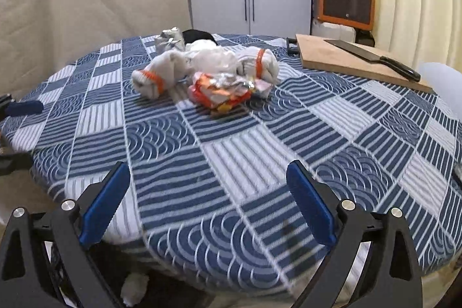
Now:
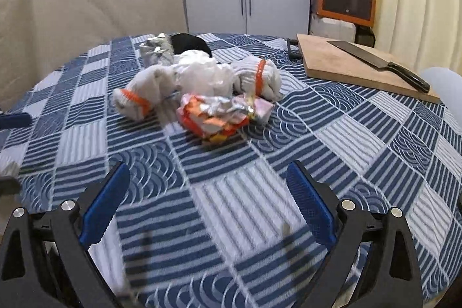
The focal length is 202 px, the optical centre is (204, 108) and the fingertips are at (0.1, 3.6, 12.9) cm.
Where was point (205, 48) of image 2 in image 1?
[212, 40]
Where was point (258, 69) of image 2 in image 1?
[258, 55]
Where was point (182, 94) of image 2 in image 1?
[194, 74]
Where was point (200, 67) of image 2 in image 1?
[209, 52]
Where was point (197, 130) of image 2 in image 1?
[206, 101]
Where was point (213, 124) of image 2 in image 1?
[220, 94]
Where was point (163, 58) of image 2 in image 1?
[175, 48]
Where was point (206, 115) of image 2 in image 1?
[214, 87]
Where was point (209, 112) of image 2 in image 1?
[216, 85]
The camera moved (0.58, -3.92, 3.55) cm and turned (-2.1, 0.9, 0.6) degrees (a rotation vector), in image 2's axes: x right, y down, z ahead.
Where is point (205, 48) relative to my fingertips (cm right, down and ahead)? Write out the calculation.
Match in image 1: (212, 40)
Lens distortion: too large to triangulate
Depth by eye ≈ 31.0 cm
Right of the camera ≈ 0.1 cm
Down from the camera ≈ -9.5 cm
From the fingertips = (right, down, depth) − fingertips = (0.1, -9.5, 31.0) − (0.1, 3.6, 12.9) = (0.0, -13.1, 18.1) cm
Between the fingers? no
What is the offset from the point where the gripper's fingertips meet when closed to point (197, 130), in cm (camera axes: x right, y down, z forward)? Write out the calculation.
Match in image 1: (206, 101)
Lens distortion: small
Corrected for the turn = (206, 101) rotated by (2.1, -0.9, -0.6) degrees = (203, 94)
Disparity in y = 94 − 130 = -36 px
Pixels from centre = 94 − 108 = -14 px
Depth = (focal length × move down − pixels from centre × move ahead) / disparity = (202 × (-3.92) − (-14) × 3.55) / (-36) = (-791.84 − (-49.7)) / (-36) = -742.14 / (-36) = 20.6 cm
Right of the camera = (x − centre x) × depth / focal length = (197 − 204) × 20.6 / 202 = -0.7 cm
Down from the camera = (y − centre y) × depth / focal length = (130 − 108) × 20.6 / 202 = 2.2 cm
From the fingertips = (right, down, depth) − fingertips = (-0.7, 2.2, 20.6) − (0.1, 3.6, 12.9) = (-0.8, -1.4, 7.7) cm
Between the fingers? no
